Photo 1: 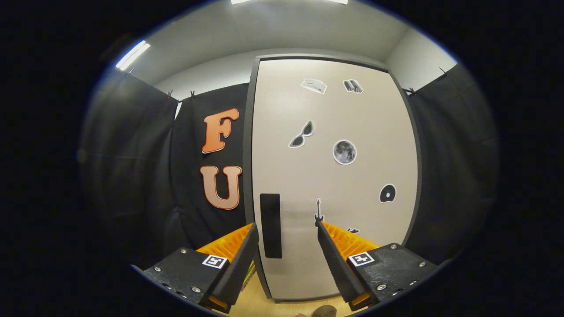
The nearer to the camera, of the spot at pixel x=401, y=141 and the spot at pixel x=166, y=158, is the spot at pixel x=401, y=141.
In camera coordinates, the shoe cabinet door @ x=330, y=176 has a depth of 23 cm.
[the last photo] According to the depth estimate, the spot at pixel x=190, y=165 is 81 cm from the camera.
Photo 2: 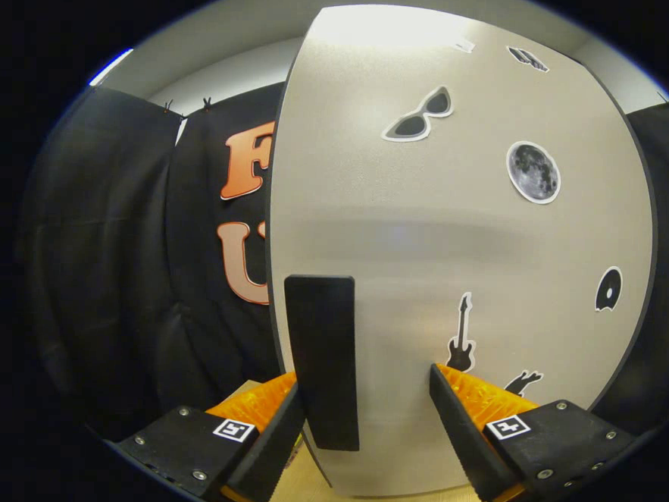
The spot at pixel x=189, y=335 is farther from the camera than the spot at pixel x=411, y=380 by 54 cm.
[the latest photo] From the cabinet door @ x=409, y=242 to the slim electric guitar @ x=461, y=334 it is 7 cm.
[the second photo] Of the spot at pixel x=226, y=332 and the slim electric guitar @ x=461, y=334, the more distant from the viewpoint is the spot at pixel x=226, y=332.
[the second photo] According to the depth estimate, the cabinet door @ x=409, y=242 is 12 cm from the camera.
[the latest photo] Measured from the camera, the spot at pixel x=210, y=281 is 65 cm away.
